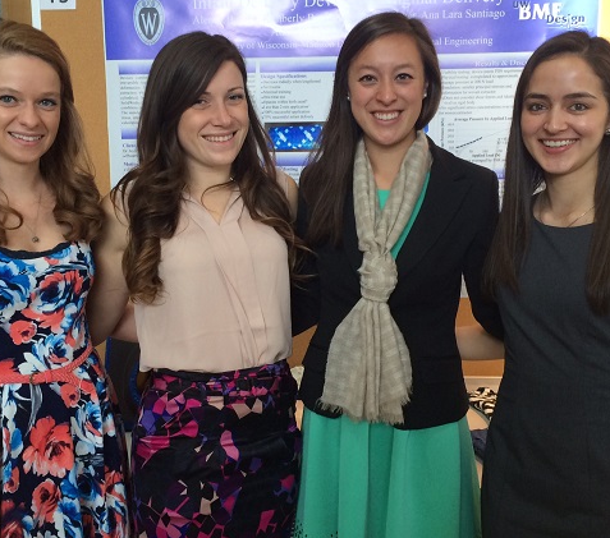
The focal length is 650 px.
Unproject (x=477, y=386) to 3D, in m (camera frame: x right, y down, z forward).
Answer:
(0.73, 0.50, 2.77)

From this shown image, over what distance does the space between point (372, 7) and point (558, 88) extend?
1499mm

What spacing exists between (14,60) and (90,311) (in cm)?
62

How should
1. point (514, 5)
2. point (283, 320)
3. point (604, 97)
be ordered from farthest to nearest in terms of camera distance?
1. point (514, 5)
2. point (283, 320)
3. point (604, 97)

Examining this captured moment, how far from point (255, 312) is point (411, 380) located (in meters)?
0.38

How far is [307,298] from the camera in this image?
166cm

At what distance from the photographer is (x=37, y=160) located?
146 cm

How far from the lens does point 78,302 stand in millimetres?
1409

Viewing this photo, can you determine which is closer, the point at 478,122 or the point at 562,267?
the point at 562,267

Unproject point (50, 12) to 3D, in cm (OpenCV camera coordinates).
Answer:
(-103, -104, 263)

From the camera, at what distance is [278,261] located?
1.52 meters

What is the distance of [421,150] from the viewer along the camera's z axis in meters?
1.52

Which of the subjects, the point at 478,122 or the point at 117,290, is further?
the point at 478,122

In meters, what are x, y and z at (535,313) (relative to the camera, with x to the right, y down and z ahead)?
(0.47, 0.09, 1.33)

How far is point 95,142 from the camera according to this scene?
8.97 ft

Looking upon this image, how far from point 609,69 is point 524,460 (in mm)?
798

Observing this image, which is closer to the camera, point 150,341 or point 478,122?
point 150,341

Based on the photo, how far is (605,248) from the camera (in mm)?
1247

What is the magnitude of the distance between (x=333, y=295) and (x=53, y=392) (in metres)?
0.66

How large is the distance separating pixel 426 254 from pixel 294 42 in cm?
150

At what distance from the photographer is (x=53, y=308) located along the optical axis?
135cm

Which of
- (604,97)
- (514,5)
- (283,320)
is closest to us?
(604,97)

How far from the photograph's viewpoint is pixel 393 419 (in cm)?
145
